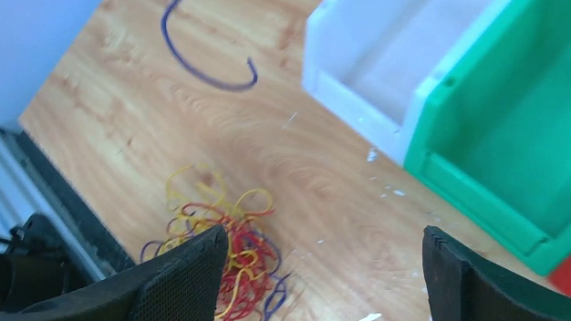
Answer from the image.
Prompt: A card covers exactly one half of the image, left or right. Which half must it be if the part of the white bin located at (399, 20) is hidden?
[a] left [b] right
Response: b

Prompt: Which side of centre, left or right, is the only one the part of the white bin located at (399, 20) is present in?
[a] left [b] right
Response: b

